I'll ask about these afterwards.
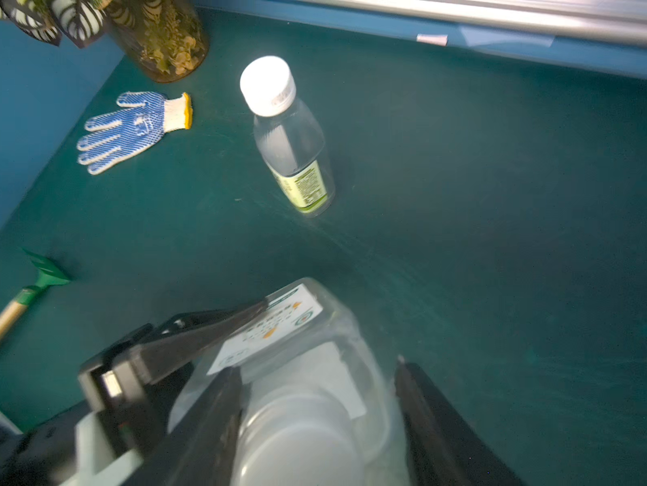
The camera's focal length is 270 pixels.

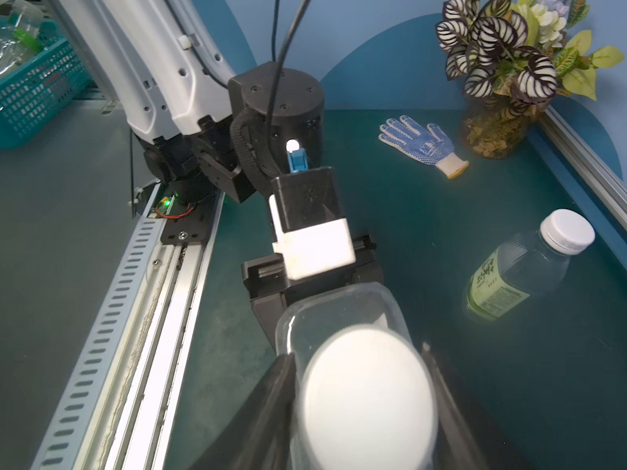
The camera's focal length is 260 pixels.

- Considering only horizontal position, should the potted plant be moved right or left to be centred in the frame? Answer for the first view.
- Right
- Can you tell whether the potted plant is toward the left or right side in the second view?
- Right
